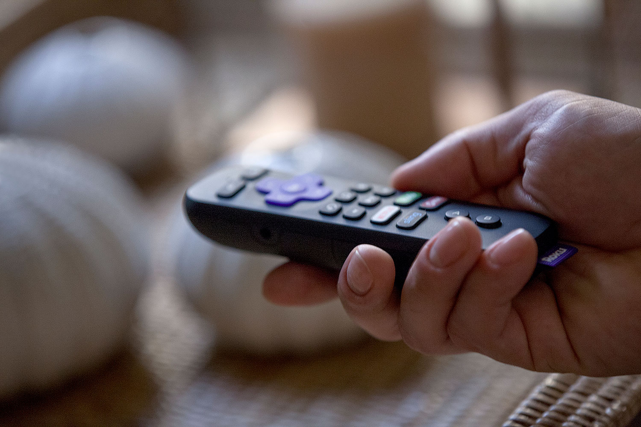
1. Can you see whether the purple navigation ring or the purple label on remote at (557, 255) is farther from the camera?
purple navigation ring
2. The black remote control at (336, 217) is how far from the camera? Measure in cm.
32.1
